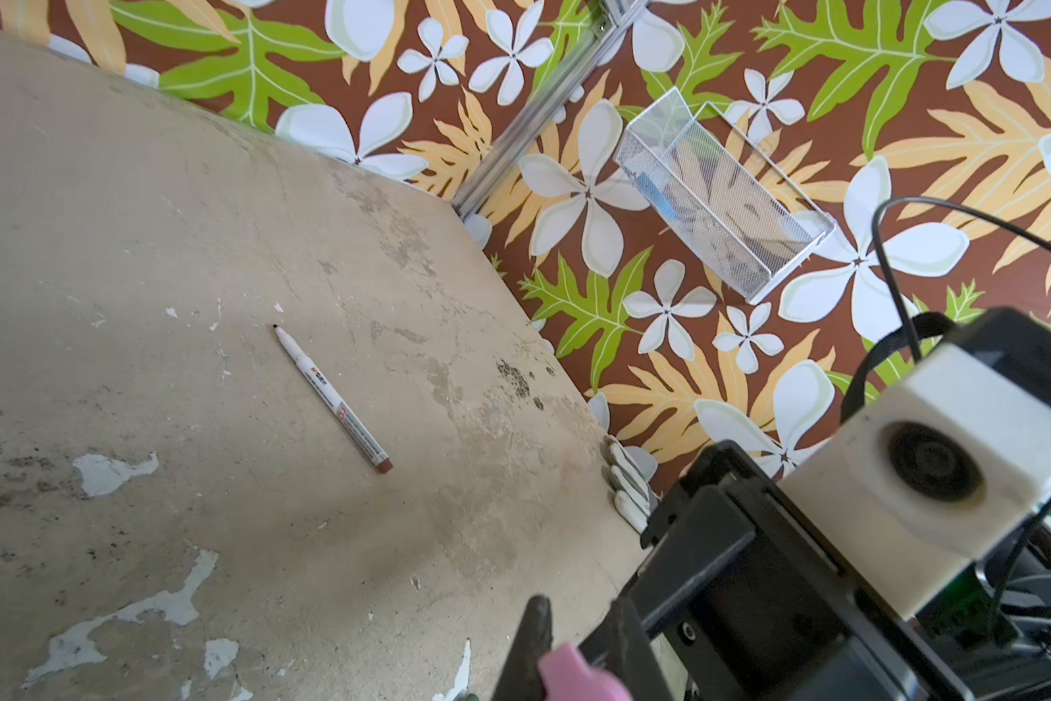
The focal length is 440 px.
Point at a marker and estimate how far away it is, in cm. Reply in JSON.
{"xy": [307, 367], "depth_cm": 32.5}
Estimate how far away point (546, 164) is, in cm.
77.7
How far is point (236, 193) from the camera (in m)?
0.39
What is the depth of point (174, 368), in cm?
26.2
